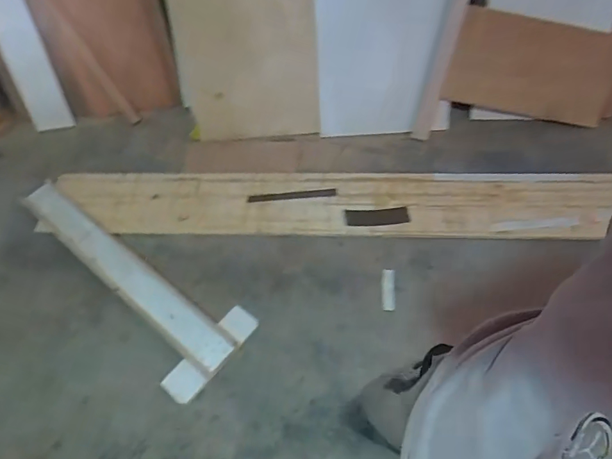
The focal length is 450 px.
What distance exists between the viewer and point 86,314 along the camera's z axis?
1.612m

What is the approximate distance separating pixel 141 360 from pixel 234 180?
81.1cm

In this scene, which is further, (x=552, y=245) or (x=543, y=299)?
(x=552, y=245)

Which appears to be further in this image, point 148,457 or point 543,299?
point 543,299

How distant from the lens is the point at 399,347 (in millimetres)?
1529

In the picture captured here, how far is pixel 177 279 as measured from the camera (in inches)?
65.43

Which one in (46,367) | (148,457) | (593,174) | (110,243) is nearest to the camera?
(148,457)

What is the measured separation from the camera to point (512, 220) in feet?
6.024

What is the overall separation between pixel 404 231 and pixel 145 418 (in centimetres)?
114.1

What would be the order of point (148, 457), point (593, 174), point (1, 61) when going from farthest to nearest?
point (1, 61)
point (593, 174)
point (148, 457)

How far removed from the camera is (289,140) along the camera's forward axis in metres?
2.084

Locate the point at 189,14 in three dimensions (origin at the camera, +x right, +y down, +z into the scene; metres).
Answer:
(-0.314, -0.579, 1.201)

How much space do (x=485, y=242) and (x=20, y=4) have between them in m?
2.287

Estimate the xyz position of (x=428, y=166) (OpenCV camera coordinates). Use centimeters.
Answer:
(54.6, -28.2, 199.0)

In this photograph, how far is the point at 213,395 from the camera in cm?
144.6

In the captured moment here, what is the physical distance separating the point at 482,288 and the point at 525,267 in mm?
208

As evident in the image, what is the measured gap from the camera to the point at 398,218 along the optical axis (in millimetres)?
1806

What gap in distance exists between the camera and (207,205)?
1.876 meters

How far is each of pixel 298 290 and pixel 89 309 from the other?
765mm

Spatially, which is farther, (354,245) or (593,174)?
(593,174)

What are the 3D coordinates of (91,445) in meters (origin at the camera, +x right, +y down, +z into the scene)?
(-0.671, 0.676, 1.394)

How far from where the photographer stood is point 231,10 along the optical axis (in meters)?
1.165

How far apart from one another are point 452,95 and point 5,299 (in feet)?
6.817
